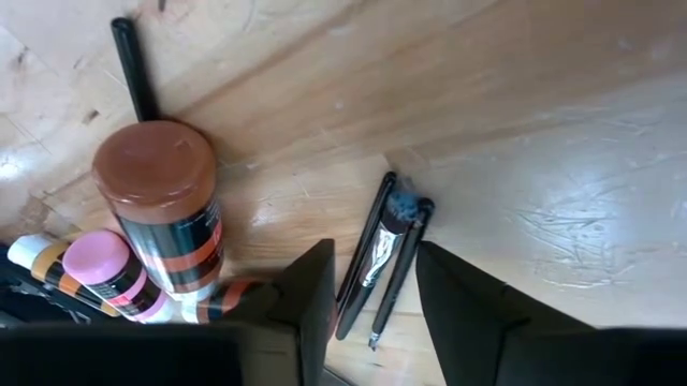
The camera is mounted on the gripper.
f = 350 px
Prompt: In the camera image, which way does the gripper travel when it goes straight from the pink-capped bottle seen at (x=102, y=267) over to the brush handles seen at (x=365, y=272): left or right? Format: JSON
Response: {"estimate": "right"}

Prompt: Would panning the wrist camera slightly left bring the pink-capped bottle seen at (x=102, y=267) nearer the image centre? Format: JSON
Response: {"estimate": "yes"}

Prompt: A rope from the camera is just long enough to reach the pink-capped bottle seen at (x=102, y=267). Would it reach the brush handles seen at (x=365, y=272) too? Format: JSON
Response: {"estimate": "yes"}

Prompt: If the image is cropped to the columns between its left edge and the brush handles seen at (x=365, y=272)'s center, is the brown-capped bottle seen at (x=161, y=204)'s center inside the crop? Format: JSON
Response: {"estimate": "yes"}

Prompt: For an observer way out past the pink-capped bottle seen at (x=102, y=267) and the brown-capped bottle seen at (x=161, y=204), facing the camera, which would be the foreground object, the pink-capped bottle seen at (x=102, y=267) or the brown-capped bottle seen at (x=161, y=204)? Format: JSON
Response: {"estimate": "the pink-capped bottle"}

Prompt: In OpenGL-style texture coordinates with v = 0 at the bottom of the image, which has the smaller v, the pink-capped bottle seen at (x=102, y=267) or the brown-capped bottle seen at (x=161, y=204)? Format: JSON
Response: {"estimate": "the pink-capped bottle"}

